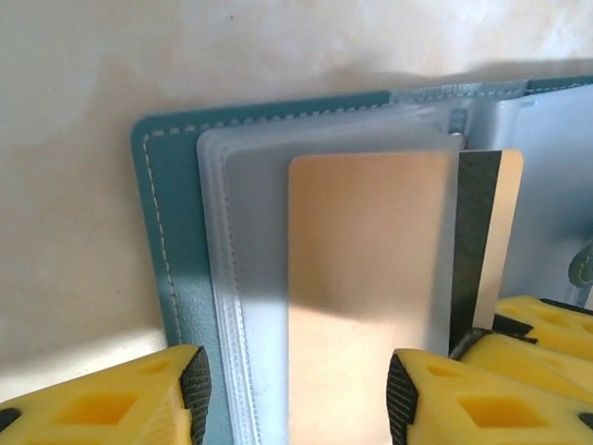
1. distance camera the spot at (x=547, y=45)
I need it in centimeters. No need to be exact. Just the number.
12
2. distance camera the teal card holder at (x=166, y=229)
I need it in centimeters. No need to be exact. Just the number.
9
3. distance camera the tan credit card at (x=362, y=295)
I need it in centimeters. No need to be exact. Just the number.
10
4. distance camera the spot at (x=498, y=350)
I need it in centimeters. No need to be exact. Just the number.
10
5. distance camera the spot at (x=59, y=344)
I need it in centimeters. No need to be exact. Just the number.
10
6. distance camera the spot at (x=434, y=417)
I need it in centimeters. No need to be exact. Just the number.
7
